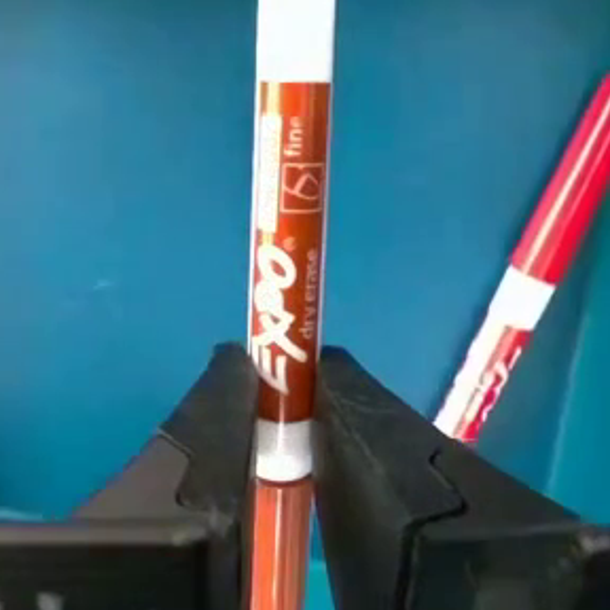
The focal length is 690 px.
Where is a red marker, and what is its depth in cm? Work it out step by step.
Location: (566, 210)
Edges: (518, 244), (567, 268)
Size in the image = sqrt((567 - 518)**2 + (268 - 244)**2) = 55 px
Actual size ~ 1.2 cm
Depth = focal length * actual size / size in the image = 690 * 1.2 / 55 = 15.1 cm
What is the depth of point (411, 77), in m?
0.157
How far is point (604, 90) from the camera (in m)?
0.146
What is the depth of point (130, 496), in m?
0.062
